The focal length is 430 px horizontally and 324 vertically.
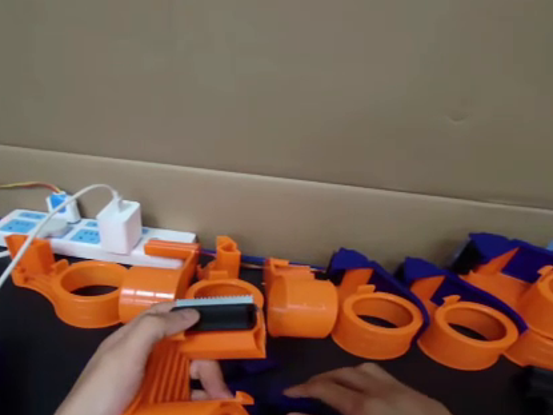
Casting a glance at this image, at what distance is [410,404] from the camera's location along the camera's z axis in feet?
0.801

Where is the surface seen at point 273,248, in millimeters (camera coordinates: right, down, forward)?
(-3, 65, 516)

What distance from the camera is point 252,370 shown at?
1.122 feet

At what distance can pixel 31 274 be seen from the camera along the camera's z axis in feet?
1.362

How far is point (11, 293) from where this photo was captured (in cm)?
38.2

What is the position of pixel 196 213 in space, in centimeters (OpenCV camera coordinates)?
(-9.4, 0.9, 50.9)

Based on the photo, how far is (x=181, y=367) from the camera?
0.241 metres

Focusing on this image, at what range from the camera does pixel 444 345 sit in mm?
384

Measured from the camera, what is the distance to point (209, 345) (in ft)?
0.785

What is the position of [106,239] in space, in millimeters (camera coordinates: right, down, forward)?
(-177, 43, 435)

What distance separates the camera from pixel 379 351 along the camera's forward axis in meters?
0.380

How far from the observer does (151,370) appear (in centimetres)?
21.3
